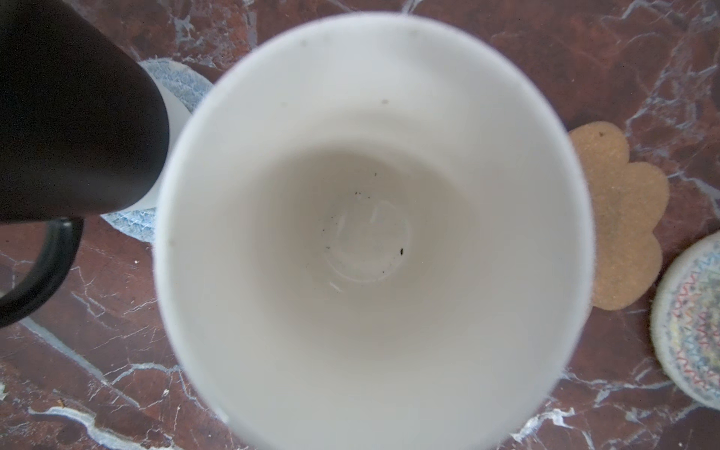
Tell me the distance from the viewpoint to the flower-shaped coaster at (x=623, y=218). roughly 15.2 cm
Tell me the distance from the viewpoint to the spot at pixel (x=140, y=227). roughly 16.0 cm
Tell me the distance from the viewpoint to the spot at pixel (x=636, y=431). roughly 16.5 cm
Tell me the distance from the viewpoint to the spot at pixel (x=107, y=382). roughly 17.2 cm
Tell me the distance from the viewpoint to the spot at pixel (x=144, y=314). roughly 16.9 cm
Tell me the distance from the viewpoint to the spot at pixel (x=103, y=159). roughly 9.4 cm
